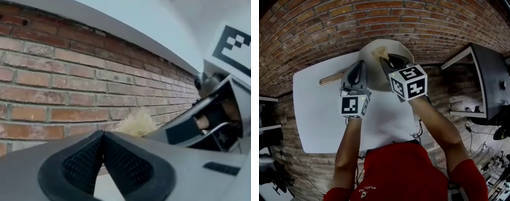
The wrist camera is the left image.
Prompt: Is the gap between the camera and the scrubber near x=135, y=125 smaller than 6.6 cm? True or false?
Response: false

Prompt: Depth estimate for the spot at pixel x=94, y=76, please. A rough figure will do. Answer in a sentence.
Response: The depth of the spot at pixel x=94, y=76 is 47 cm.

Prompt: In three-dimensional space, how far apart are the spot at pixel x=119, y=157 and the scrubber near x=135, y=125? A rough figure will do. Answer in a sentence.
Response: The real-world distance between the spot at pixel x=119, y=157 and the scrubber near x=135, y=125 is approximately 7 cm.

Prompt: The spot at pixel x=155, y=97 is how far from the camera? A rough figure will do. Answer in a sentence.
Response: In camera coordinates, the spot at pixel x=155, y=97 has a depth of 77 cm.

